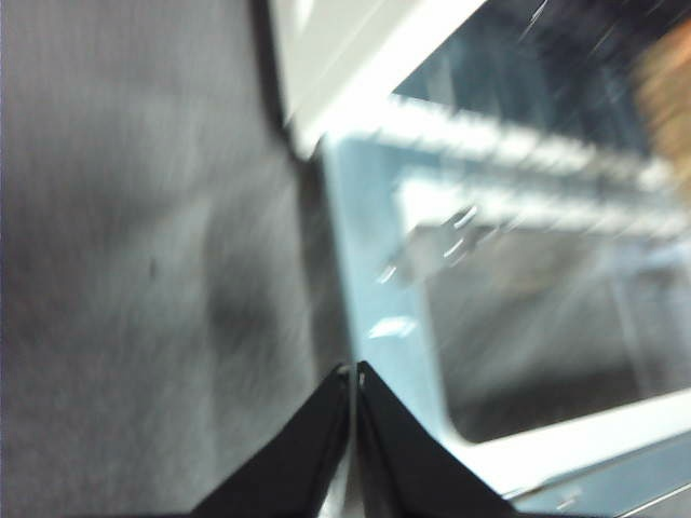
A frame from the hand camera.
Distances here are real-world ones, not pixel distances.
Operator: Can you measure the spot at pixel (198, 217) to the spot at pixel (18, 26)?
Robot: roughly 9.2 cm
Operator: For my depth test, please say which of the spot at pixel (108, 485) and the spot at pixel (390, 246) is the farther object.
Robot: The spot at pixel (390, 246) is the more distant one.
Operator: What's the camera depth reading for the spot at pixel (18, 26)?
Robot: That's 17.6 cm.
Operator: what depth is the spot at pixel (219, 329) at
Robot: It's roughly 17.9 cm from the lens.
